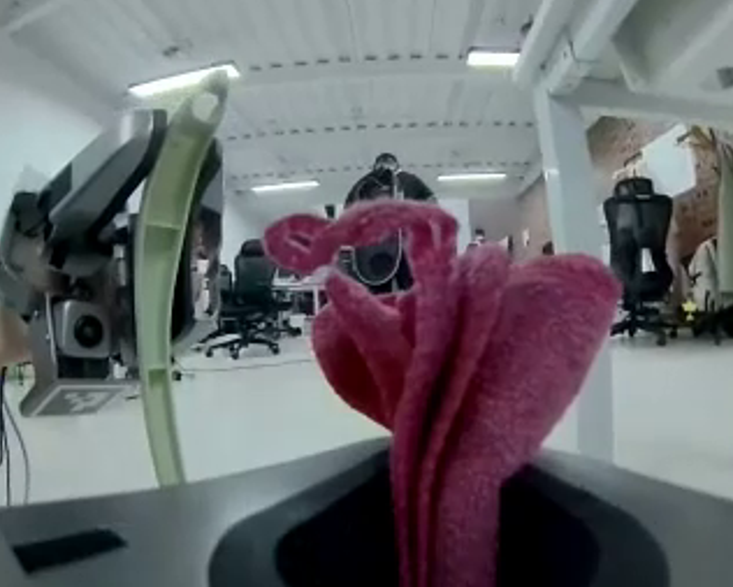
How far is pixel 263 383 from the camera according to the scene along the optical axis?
6.927 feet

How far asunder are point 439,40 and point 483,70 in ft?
2.006

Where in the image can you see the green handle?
(161, 295)

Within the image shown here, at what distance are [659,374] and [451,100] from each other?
394.6 centimetres

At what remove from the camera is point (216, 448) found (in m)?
1.108

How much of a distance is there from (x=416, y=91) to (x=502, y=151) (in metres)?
2.286

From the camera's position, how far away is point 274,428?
129.8cm

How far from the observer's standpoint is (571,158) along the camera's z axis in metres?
0.382

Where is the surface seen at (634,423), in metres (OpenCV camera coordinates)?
(0.783, 0.414, 0.835)

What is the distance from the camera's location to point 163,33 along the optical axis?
266.7 cm

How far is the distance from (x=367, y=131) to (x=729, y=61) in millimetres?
5105

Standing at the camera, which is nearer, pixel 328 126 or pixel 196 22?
pixel 196 22

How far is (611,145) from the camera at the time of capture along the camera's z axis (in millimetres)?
3066

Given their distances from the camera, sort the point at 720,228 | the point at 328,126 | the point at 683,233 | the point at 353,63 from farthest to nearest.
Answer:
the point at 328,126 → the point at 353,63 → the point at 683,233 → the point at 720,228

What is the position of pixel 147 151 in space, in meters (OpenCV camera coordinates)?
(-0.101, -0.061, 0.145)

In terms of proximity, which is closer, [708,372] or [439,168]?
[708,372]

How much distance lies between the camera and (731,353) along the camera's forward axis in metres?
1.221

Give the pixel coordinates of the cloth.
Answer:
[446, 370]

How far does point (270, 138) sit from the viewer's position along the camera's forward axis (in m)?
4.975
